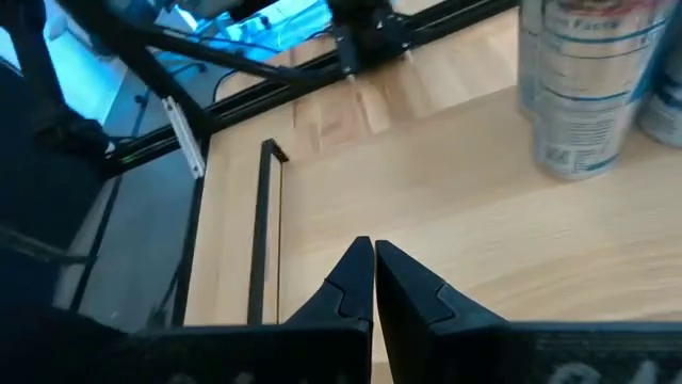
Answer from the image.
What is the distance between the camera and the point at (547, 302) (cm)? About 20.0 cm.
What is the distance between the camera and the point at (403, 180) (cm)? About 28.5 cm.
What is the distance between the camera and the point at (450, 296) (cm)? About 6.8 cm.
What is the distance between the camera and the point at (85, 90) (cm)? About 291.0 cm.
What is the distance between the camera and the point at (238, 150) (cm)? About 63.7 cm.
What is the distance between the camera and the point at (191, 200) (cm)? About 61.1 cm.
